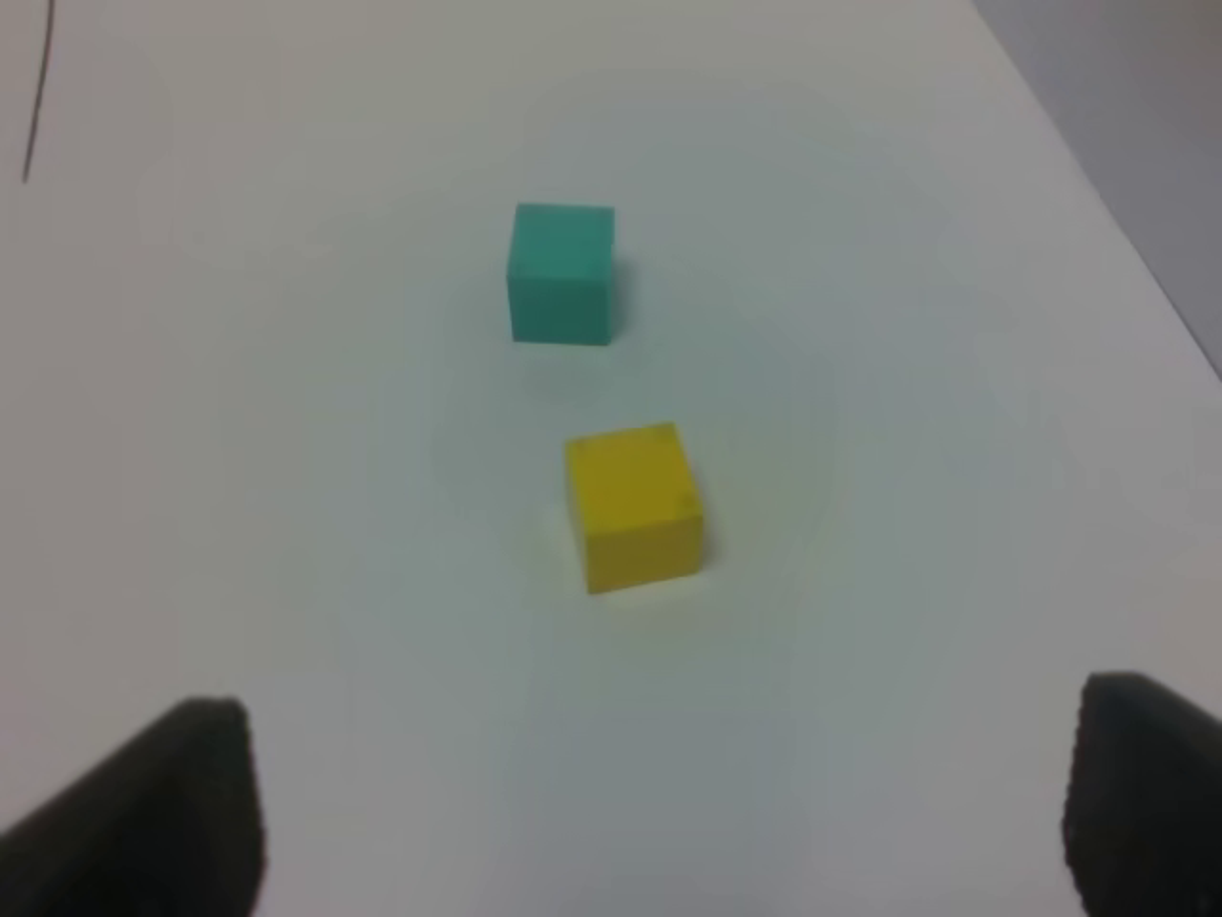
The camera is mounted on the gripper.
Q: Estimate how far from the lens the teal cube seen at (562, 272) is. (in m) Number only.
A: 0.47
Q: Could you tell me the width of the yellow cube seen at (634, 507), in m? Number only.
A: 0.04
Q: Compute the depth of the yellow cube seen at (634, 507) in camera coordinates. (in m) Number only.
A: 0.40
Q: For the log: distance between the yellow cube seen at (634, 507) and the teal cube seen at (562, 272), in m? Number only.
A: 0.12
